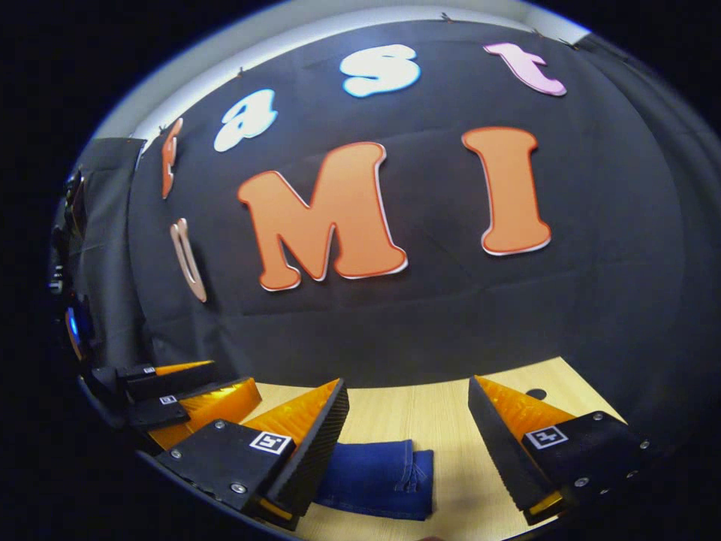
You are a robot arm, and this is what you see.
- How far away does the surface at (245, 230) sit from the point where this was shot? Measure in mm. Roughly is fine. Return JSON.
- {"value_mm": 522}
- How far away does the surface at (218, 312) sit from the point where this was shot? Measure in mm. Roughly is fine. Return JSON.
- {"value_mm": 635}
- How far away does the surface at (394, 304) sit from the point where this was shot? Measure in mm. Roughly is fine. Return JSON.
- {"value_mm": 500}
